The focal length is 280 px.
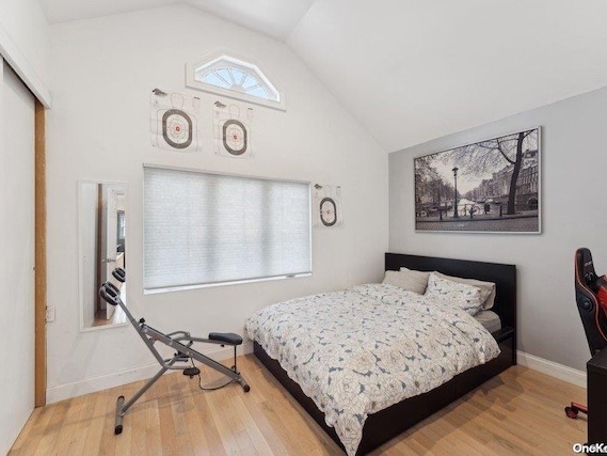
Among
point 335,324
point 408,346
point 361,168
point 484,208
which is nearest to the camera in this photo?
point 408,346

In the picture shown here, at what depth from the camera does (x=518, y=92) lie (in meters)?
2.47

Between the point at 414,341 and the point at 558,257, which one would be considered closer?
the point at 414,341

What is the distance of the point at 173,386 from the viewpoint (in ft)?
7.96

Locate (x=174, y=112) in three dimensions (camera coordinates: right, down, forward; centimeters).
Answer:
(-121, -109, 267)

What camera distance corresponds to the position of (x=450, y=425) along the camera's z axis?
6.12ft

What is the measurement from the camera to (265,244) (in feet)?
10.4

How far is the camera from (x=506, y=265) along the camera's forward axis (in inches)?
106

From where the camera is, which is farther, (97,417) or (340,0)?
(340,0)

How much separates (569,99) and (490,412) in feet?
8.60

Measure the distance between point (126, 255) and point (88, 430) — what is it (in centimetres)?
126

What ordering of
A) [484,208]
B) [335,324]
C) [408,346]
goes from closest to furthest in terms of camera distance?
1. [408,346]
2. [335,324]
3. [484,208]

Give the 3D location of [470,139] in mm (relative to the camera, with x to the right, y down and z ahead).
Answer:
(1840, -970, 2993)

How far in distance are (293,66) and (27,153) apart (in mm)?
2716

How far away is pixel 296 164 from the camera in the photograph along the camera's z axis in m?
3.31

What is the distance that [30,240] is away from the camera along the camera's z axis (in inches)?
81.6

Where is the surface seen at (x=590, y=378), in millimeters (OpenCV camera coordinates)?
(1159, 606, 1088)

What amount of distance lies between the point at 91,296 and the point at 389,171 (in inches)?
147

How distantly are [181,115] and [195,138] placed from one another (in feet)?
0.76

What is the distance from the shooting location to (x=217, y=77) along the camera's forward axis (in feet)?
9.76

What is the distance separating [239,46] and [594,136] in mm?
3420

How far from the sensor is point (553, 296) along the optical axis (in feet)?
7.97

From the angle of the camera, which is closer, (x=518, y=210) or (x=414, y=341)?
(x=414, y=341)
